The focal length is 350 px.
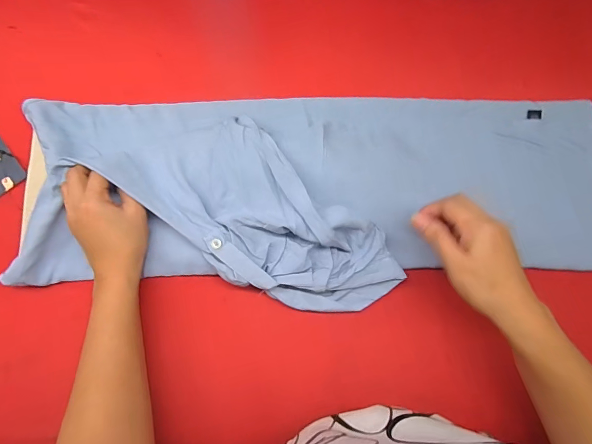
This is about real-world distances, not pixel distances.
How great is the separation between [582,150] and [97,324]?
57.0 centimetres

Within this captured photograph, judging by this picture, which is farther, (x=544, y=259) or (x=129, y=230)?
(x=544, y=259)

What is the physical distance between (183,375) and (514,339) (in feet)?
1.048

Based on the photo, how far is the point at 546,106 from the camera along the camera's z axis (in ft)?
1.408

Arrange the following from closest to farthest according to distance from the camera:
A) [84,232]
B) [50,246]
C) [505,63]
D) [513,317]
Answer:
[513,317] < [84,232] < [50,246] < [505,63]

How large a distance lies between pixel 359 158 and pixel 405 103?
9.9 centimetres

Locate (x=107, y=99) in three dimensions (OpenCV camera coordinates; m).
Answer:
(-0.259, -0.170, 0.457)

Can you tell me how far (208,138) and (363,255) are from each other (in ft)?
0.699

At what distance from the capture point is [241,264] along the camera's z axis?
1.177ft

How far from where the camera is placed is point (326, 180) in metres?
0.382

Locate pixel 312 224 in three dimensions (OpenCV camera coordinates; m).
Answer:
(0.016, 0.001, 0.350)

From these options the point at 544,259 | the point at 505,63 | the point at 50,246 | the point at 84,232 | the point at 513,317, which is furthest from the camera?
the point at 505,63

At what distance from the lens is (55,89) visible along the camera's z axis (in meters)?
0.427

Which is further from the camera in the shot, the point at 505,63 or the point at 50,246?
the point at 505,63

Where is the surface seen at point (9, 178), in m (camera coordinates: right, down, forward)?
(-0.331, -0.051, 0.388)

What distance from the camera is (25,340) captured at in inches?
15.23

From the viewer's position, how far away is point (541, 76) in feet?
1.638

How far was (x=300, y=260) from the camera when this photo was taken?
36.8 centimetres

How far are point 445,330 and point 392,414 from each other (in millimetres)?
125

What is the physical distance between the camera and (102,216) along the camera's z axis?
0.332 meters

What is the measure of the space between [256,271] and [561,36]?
554 millimetres

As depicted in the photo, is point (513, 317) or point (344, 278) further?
point (344, 278)

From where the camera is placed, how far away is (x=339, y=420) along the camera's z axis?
33.2 cm
